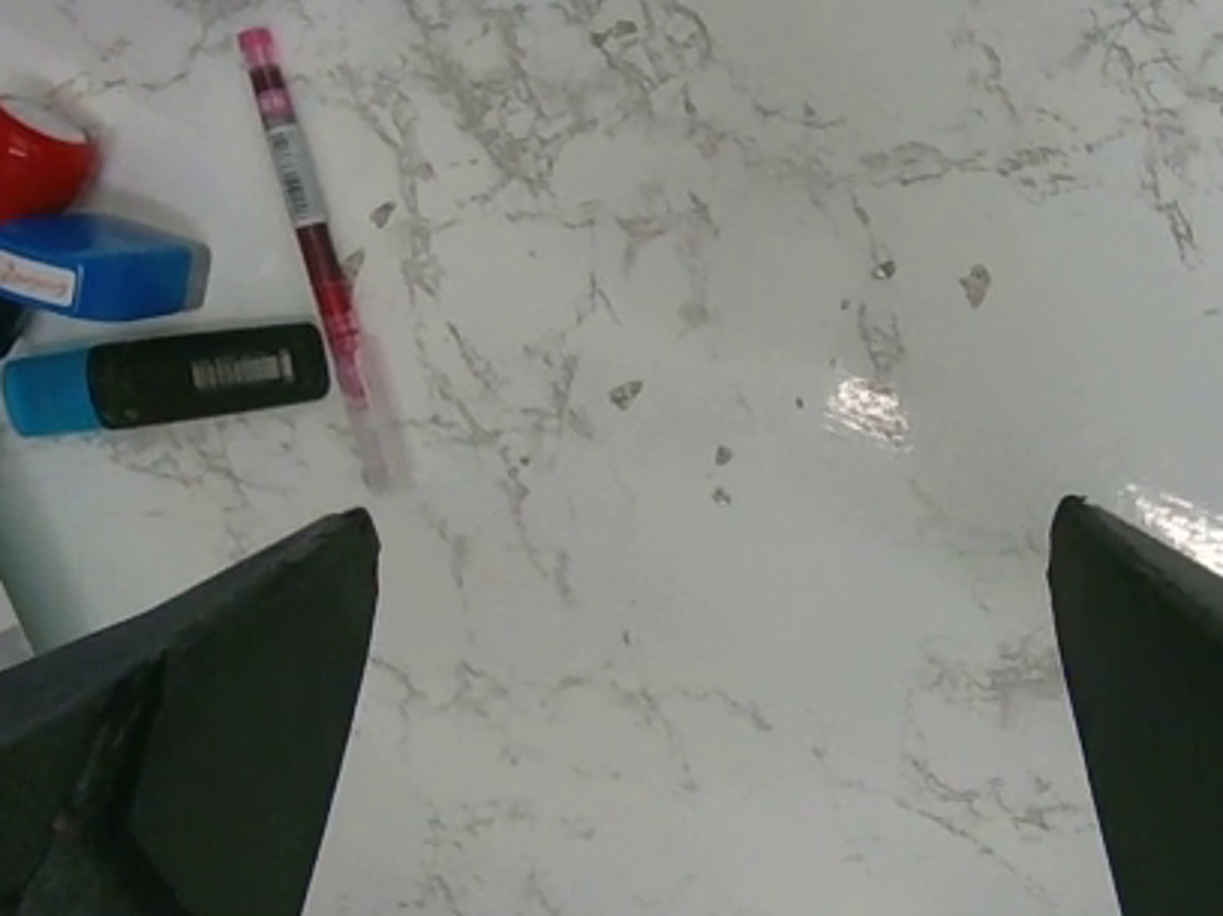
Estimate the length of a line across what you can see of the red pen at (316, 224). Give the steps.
Physical size ≈ 14.1 cm
Edges: (260, 29), (393, 488)
Apparent size = √((393 - 260)² + (488 - 29)²) = 478 px
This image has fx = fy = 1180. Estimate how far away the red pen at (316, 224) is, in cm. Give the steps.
Depth = focal length × physical size / apparent size = 1180 × 14.1 / 478 = 34.8 cm
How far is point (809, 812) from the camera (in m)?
0.36
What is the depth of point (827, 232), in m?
0.33
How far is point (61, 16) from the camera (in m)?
0.36
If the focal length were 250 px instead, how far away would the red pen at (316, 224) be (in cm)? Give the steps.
Depth = focal length × physical size / apparent size = 250 × 14.1 / 478 = 7.4 cm
